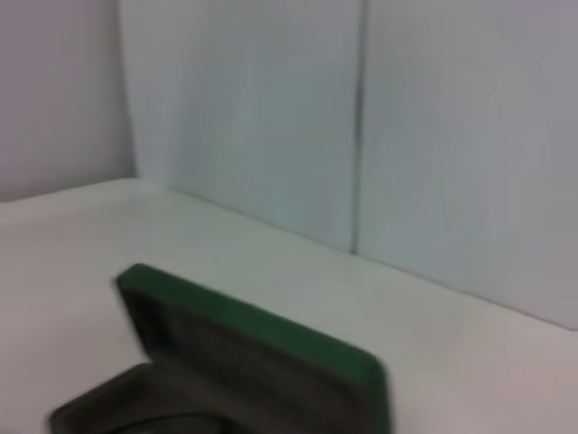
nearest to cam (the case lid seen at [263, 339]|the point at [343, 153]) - The case lid seen at [263, 339]
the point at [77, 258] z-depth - 470 millimetres
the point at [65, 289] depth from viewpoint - 416 millimetres
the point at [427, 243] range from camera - 412 millimetres
